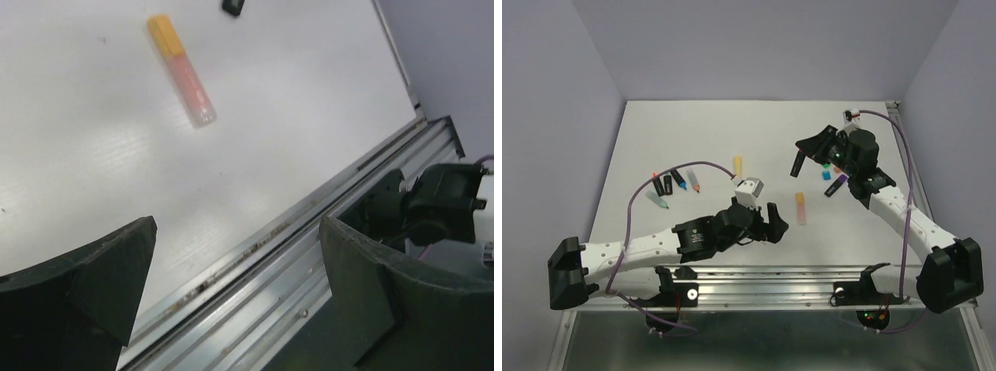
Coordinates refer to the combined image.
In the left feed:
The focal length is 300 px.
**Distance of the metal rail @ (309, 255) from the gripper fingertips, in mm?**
259 millimeters

